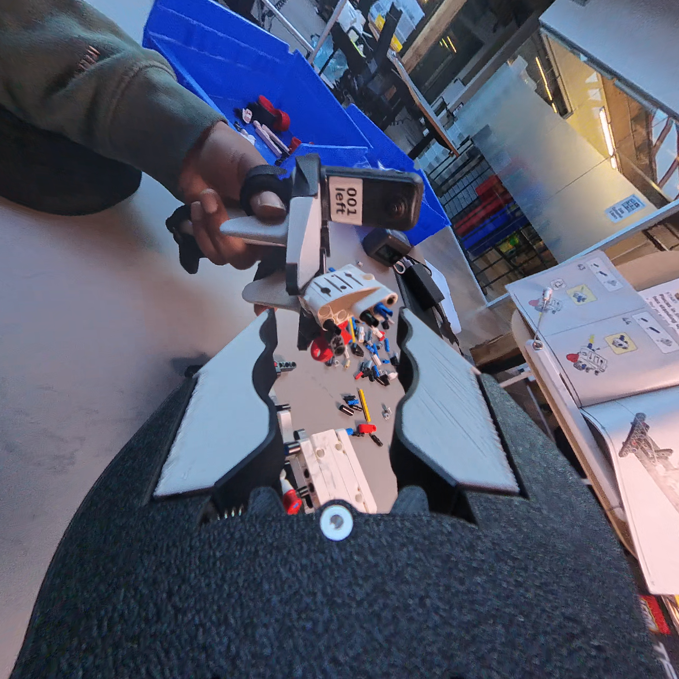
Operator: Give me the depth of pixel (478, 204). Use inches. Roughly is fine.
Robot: Somewhere near 184 inches.
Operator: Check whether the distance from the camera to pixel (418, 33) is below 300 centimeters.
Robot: No.
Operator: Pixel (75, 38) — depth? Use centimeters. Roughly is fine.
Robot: Estimated at 18 centimeters.
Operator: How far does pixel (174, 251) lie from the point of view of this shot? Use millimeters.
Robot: Roughly 271 millimeters from the viewpoint.
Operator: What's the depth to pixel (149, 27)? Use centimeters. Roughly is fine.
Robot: It's roughly 31 centimeters from the lens.
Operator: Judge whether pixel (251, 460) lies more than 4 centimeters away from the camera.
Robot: Yes.
